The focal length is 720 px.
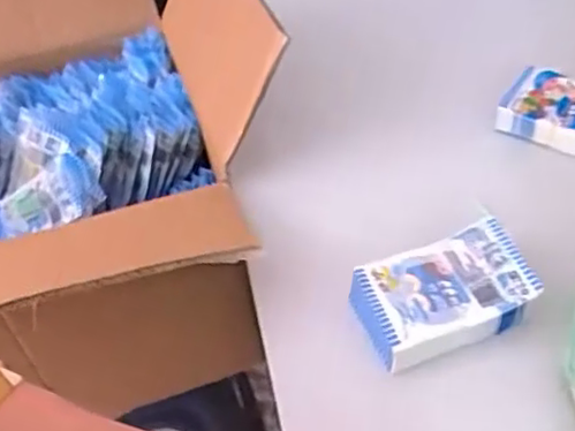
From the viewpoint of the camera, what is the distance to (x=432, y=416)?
492 mm

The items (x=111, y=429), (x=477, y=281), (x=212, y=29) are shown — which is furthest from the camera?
(x=212, y=29)

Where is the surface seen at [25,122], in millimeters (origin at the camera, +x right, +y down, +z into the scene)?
(-244, -87, 685)

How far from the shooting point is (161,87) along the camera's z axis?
701 millimetres

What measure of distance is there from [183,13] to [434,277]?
1.811ft

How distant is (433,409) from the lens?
19.39 inches

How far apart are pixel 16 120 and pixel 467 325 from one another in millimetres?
469

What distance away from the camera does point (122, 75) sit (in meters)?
0.738

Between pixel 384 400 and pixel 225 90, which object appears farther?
pixel 225 90

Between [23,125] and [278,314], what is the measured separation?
322 millimetres

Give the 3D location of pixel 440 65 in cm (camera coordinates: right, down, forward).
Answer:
(26.6, -26.1, 124.8)

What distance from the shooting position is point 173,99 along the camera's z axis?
27.13 inches

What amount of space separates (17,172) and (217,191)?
10.18 inches

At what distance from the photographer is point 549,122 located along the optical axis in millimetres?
569

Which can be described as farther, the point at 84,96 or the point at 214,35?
the point at 214,35

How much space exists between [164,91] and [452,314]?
376 millimetres

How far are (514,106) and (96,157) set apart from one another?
371 mm

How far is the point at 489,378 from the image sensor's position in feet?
1.550

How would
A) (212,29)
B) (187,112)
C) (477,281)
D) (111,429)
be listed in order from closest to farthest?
1. (111,429)
2. (477,281)
3. (187,112)
4. (212,29)

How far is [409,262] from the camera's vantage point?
48.9cm

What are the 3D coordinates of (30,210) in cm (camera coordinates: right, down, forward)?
(-23.9, -0.5, 68.5)

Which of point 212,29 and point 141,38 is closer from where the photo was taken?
point 141,38

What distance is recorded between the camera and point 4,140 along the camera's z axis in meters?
0.711
